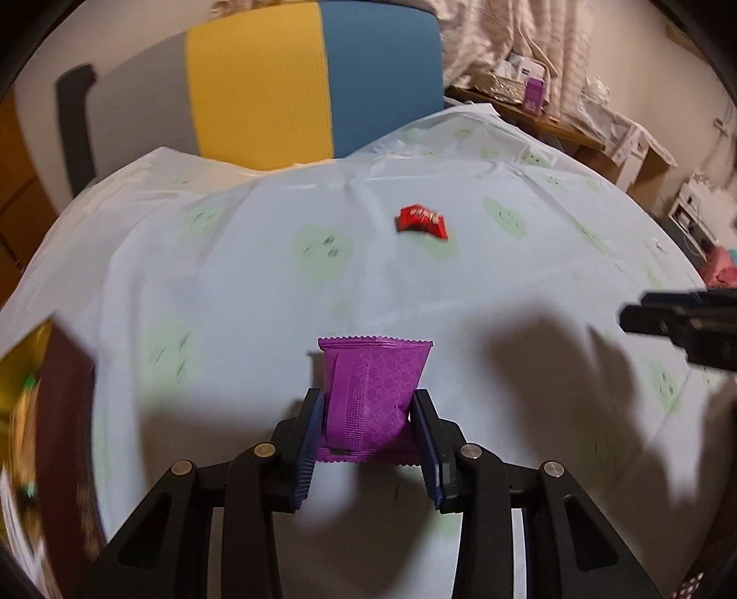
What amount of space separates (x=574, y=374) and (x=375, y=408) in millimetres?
141

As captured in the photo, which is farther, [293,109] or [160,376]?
[293,109]

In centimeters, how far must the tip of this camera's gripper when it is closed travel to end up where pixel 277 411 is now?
4.6

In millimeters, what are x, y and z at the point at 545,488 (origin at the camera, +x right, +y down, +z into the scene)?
(48, 45, 54)

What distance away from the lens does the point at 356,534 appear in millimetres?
99

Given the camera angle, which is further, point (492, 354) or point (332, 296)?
point (332, 296)

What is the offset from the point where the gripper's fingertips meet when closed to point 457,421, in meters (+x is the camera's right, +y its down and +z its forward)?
(0.047, 0.017, 0.003)

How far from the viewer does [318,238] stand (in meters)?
0.211

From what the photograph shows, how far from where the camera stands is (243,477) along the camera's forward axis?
0.061 metres

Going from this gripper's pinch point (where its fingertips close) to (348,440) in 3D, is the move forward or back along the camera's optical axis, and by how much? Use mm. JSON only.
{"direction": "back", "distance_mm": 28}

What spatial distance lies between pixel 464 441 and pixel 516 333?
11.3 cm

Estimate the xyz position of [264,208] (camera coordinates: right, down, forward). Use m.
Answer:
(-0.090, -0.100, 0.226)

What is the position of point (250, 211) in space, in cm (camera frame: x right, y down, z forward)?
(-10.1, -9.5, 22.0)

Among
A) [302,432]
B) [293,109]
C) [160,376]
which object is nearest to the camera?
[302,432]

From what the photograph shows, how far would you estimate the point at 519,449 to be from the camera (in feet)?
0.401

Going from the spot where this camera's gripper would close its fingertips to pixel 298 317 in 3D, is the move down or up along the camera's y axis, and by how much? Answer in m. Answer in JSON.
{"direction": "up", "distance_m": 0.036}

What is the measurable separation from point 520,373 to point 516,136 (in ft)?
2.099

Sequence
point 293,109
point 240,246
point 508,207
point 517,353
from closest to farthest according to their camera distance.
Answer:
1. point 517,353
2. point 240,246
3. point 508,207
4. point 293,109

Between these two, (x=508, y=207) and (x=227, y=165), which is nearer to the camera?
(x=508, y=207)

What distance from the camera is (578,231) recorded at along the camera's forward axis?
0.825ft

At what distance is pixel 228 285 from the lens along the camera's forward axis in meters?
0.176

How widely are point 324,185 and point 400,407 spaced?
23.3 centimetres

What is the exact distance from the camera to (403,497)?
0.110 meters

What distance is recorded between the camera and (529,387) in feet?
0.473

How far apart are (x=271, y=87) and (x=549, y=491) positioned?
860mm

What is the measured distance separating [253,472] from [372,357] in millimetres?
68

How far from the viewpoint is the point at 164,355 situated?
137 millimetres
